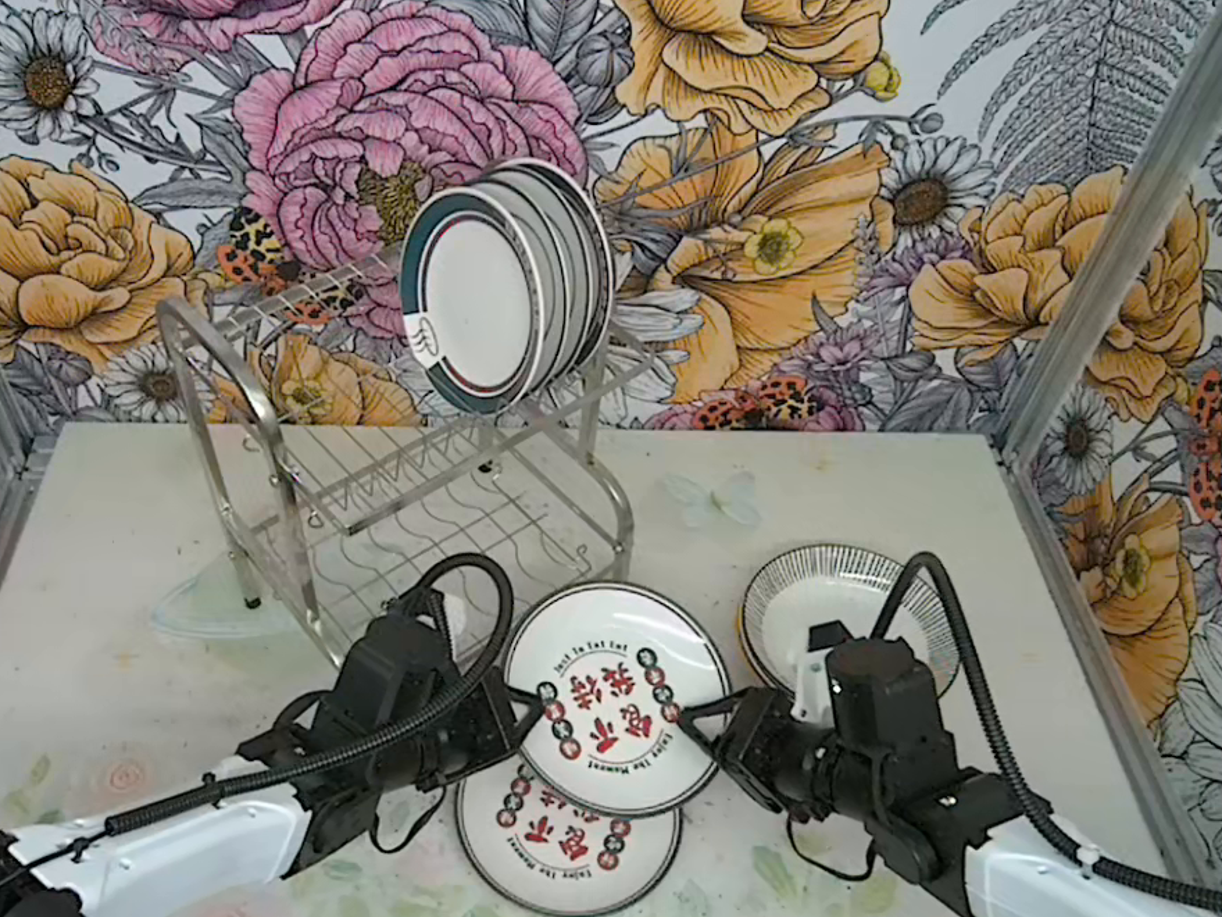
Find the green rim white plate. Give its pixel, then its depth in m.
(486, 304), 0.809 m
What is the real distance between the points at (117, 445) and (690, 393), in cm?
68.0
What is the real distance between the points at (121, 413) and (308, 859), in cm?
76.9
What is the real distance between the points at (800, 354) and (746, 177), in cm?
24.3
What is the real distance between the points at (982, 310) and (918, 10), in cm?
35.7
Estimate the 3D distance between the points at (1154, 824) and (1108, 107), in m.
0.66
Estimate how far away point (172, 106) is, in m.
0.97
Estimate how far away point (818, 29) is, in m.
0.92
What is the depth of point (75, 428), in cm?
125.6
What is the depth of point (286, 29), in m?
0.92
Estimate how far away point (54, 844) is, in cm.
49.5
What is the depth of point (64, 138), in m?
0.99
